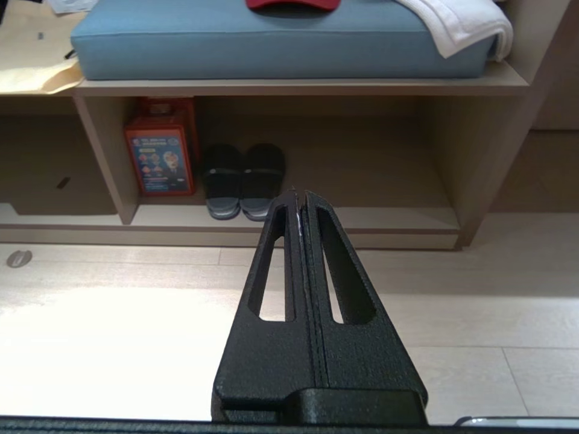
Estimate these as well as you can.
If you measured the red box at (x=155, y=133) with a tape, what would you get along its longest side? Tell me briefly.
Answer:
Somewhere around 19.6 centimetres.
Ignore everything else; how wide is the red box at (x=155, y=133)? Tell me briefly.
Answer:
That'd be about 13.4 centimetres.
